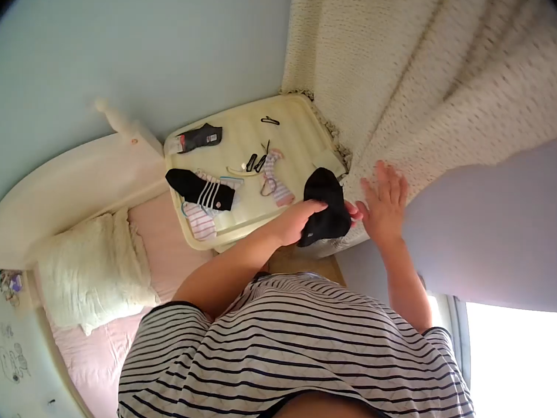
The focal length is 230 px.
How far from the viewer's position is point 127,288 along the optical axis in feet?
2.506

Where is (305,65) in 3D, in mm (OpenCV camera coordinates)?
(83, -455, 609)

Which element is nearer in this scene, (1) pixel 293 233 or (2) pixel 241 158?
(1) pixel 293 233

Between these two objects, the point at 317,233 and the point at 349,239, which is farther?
the point at 349,239

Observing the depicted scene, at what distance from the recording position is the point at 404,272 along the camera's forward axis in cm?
35.5

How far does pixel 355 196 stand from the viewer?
0.505 m

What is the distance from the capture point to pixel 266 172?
69.6 centimetres

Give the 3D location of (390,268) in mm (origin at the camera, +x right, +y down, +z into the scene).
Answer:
(212, 110, 383)

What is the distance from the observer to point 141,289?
0.834 metres

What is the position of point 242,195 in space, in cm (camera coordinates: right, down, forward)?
(-11.2, -4.3, 69.4)

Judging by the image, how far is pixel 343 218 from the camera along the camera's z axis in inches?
13.60

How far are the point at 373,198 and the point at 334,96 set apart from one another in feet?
1.151

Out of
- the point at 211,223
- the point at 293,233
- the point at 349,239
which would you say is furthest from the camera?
the point at 211,223

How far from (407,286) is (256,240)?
0.928 ft

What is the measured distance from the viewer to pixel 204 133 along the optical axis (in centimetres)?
72.6

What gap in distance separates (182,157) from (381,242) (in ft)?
2.171

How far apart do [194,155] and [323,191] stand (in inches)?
21.60

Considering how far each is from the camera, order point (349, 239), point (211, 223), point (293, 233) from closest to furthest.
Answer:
point (293, 233), point (349, 239), point (211, 223)

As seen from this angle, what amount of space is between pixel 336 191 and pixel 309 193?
4.1 cm

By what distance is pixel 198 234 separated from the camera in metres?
0.667

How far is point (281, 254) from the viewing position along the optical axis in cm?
124.9

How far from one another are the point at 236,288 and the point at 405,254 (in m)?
0.309
